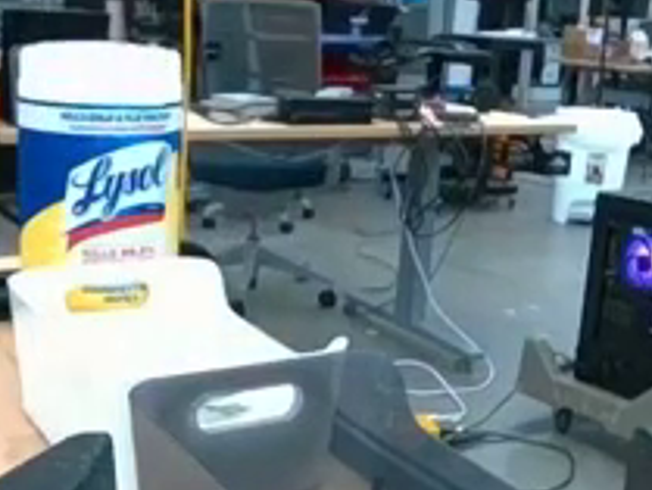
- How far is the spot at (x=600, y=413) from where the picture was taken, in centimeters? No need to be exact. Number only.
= 252
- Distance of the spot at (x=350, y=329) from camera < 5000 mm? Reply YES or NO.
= YES.
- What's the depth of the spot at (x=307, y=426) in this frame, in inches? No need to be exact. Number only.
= 19
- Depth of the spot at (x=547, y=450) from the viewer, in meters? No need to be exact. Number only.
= 2.49
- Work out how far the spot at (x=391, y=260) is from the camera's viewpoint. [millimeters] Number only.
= 3944
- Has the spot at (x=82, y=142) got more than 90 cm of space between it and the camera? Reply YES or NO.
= NO.
